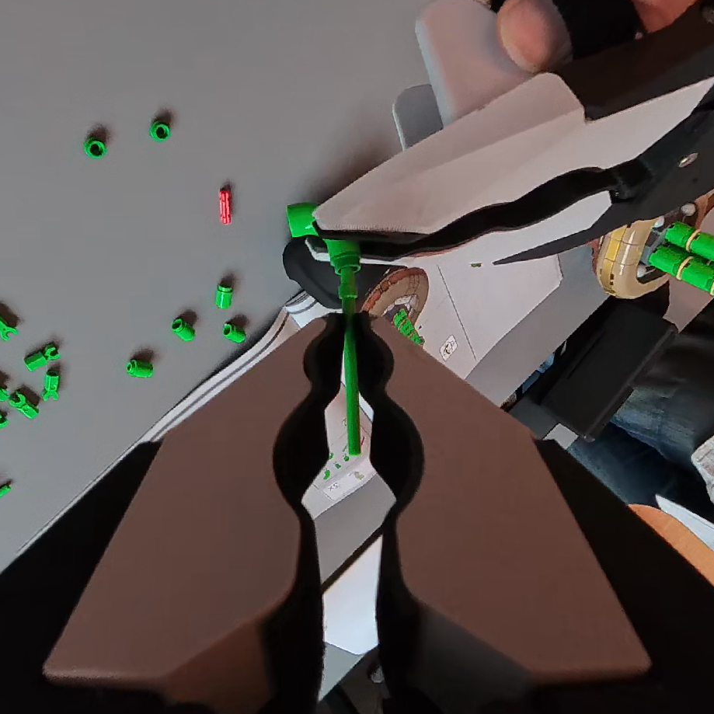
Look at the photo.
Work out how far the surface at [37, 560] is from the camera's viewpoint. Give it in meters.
0.076 m.

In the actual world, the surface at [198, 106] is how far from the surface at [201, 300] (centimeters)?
That's roughly 9.2 cm.

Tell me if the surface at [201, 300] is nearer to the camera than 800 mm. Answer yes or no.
Yes

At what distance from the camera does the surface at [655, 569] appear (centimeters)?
Close to 7.5 cm.

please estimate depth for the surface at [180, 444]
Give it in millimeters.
It's roughly 95 mm from the lens.

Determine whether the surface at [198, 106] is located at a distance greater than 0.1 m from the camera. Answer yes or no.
Yes

